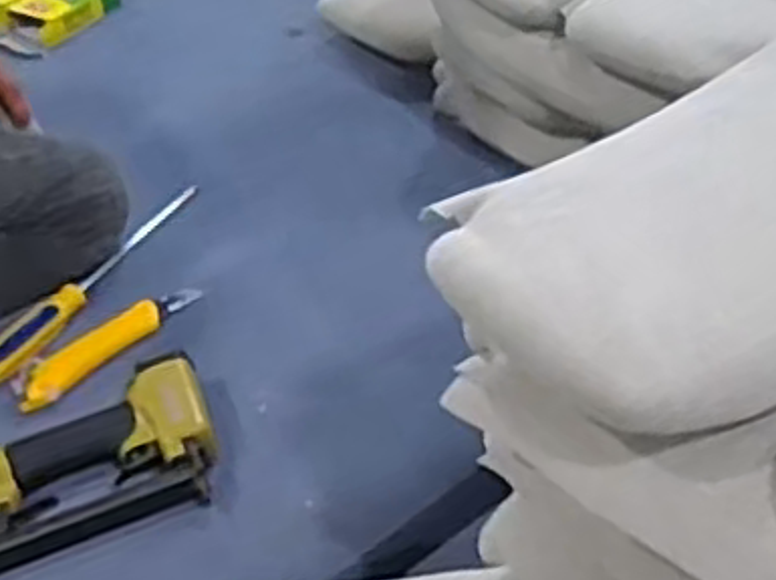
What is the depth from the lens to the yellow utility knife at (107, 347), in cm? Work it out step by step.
Edge pixels: (22, 412), (198, 290)
Real span across the line of sight ≈ 18.5 cm
Span in the image = √((198 - 22)² + (412 - 290)²) = 214 px
Focal length ≈ 1150 px
Distance = focal length · real span / span in the image = 1150 · 18.5 / 214 = 99.4 cm
